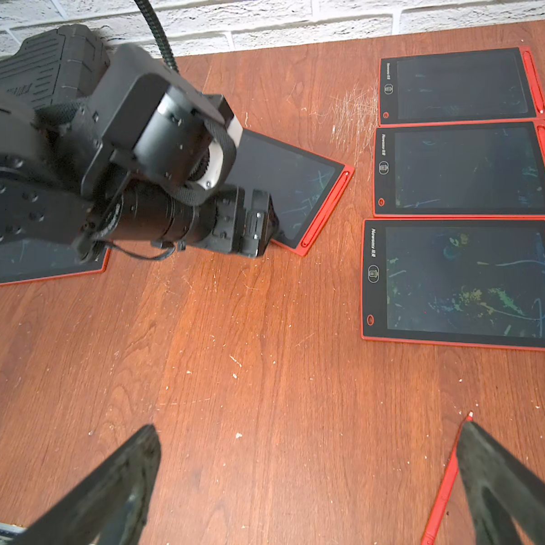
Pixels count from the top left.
How far must the end effector move forward until its tips are level with the stylus at 441,502 in cm? Round it.
9 centimetres along the approach axis.
To point the jaws dead-on at the stylus at 441,502, how much should they move horizontally and vertically in the end effector's frame in cm? Round it.
Needs 11 centimetres right and 20 centimetres down to point at the stylus at 441,502.
